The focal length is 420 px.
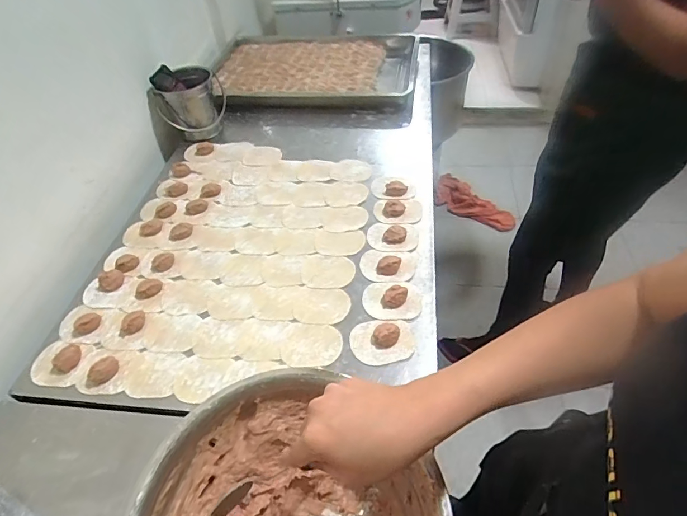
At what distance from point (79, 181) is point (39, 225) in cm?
11.7

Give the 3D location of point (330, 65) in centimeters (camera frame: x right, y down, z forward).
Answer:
(-3.7, -55.0, 121.6)

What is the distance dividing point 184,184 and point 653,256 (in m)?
2.018

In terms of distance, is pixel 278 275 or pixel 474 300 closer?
pixel 278 275

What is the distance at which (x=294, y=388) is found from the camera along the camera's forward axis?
46.9 cm

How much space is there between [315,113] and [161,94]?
362 mm

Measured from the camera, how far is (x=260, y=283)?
71.2 cm

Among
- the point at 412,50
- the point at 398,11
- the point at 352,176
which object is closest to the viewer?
the point at 352,176

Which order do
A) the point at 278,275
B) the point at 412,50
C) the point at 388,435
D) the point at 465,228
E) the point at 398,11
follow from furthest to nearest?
the point at 465,228, the point at 398,11, the point at 412,50, the point at 278,275, the point at 388,435

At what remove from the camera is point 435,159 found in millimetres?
1967

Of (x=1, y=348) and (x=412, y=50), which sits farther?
(x=412, y=50)

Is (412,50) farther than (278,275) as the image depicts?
Yes

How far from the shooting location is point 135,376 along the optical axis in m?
0.606

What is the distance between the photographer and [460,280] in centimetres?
172.1

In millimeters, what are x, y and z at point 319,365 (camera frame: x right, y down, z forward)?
(-34, 151, 597)

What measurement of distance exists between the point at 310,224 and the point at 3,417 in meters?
0.542

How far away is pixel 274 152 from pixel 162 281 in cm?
40.0

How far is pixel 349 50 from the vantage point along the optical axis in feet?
4.145

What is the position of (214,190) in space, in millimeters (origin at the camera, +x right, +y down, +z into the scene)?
(-270, -142, 886)

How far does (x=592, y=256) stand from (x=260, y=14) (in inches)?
52.76

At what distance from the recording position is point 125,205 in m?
0.874

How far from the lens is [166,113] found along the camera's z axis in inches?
38.92

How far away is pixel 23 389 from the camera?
2.001 ft
